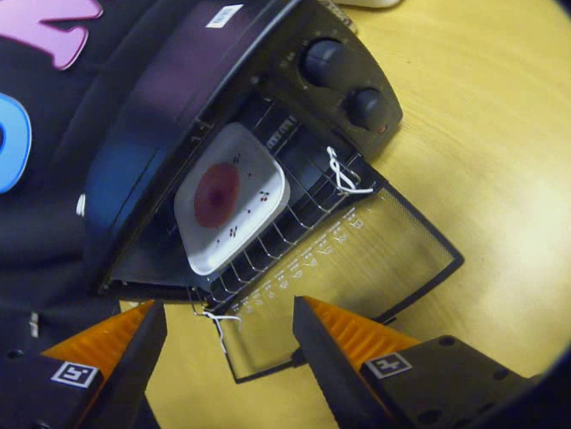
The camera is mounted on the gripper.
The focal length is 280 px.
depth separation the toaster oven at pixel (176, 106) to the open door at pixel (348, 273) (centimetres) = 10.5
depth of the spot at (351, 260) (centimetres) = 27.8
foreground pick, the spot at (307, 92) vs the spot at (422, 85) = spot at (307, 92)
